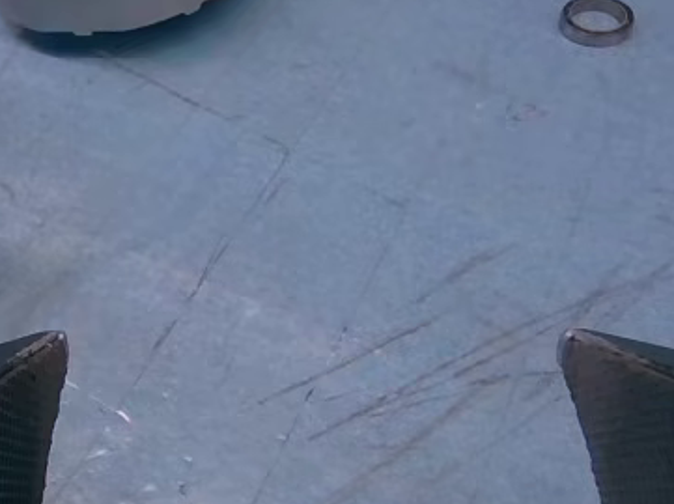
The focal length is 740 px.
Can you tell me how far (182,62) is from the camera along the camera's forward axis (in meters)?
0.234

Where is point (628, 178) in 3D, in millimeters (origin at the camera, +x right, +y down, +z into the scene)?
(73, -19, 200)

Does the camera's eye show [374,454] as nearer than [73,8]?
Yes

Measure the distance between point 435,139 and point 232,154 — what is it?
0.057 metres

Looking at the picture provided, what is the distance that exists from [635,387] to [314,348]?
90 millimetres

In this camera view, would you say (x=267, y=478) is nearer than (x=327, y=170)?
Yes

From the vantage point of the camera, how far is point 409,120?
21.6 cm

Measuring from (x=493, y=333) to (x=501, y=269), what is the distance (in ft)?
0.059

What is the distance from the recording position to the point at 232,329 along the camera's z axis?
0.174 m

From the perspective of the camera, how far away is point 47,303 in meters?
0.178

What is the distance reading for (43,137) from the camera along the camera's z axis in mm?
214

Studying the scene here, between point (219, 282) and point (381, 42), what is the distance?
10.1 centimetres

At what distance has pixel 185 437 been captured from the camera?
158 mm

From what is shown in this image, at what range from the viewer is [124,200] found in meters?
0.198

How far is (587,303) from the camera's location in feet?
0.587

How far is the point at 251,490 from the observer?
152mm

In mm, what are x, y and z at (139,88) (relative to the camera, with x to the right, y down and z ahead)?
(-62, -51, 227)

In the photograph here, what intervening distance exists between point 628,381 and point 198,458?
0.094 m

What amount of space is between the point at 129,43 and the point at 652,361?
201mm

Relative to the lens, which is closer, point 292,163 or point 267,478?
point 267,478

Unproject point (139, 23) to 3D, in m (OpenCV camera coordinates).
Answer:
(-0.063, -0.073, 0.232)
